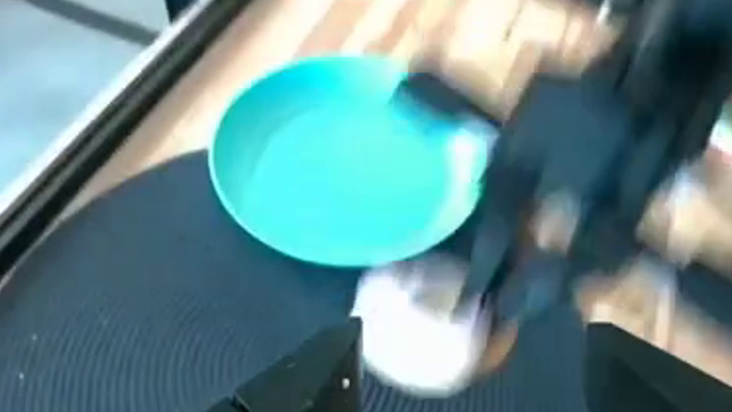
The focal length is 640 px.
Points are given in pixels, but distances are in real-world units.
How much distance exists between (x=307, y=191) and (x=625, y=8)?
39.8 cm

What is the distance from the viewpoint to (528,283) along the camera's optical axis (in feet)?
0.909

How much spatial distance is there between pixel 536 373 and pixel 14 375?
31.8cm

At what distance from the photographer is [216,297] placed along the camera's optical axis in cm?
42.7

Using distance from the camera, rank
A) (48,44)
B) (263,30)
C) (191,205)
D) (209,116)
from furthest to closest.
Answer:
1. (48,44)
2. (263,30)
3. (209,116)
4. (191,205)

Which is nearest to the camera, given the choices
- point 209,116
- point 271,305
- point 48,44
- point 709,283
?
point 709,283

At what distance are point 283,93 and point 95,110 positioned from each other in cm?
14.2

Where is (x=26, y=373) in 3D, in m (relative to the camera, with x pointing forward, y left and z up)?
(0.390, 0.200, -0.100)

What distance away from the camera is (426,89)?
0.991ft

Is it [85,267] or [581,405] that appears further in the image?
[85,267]

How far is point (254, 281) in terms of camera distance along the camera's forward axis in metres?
0.434

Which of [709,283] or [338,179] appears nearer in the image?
[709,283]

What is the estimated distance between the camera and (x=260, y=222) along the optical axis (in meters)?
0.454

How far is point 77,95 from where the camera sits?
1785mm

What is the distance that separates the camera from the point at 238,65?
0.570 metres

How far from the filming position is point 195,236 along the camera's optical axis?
1.491 feet

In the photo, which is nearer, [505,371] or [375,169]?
[505,371]

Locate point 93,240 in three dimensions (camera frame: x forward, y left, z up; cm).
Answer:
(44.9, 18.4, -2.4)

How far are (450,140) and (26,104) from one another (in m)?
1.573

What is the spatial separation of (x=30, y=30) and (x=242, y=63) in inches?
65.47

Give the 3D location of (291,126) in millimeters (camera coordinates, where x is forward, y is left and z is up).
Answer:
(522, 58, 63)

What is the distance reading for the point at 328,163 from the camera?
50.2 centimetres

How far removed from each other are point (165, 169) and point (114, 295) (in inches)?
4.27
